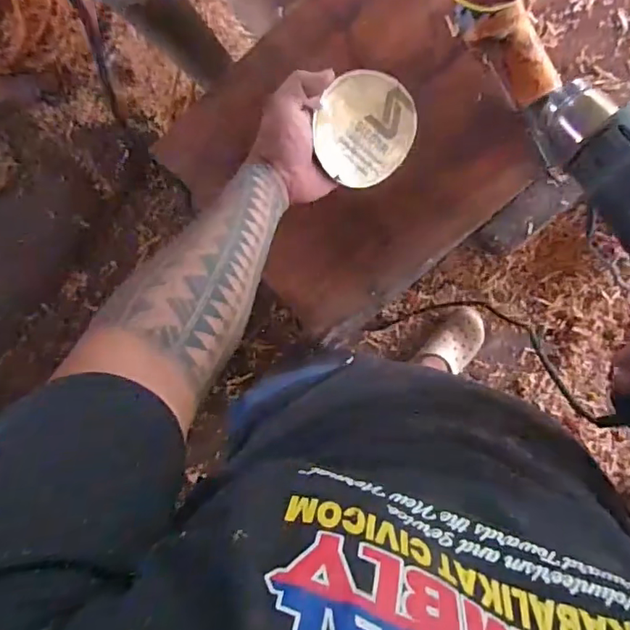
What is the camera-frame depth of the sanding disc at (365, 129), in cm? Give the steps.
Opposite edges: (365, 69), (365, 189)
Real size across the line of sight ≈ 12.2 cm
Apparent size = 189 - 69 = 120 px
Focal length ≈ 520 px
Distance = focal length · real size / apparent size = 520 · 12.2 / 120 = 52.9 cm
